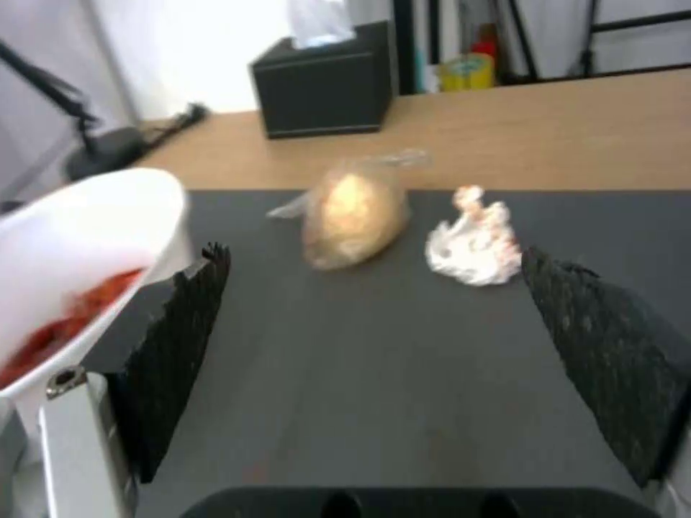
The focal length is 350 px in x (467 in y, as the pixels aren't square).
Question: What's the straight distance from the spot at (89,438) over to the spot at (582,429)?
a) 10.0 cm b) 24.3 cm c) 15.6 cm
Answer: b

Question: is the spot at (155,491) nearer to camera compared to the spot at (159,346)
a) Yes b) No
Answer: b

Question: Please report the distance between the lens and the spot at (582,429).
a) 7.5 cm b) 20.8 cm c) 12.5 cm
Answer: b

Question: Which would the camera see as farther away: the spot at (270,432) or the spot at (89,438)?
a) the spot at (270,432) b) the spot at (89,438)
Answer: a

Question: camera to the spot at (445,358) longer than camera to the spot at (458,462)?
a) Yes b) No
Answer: a

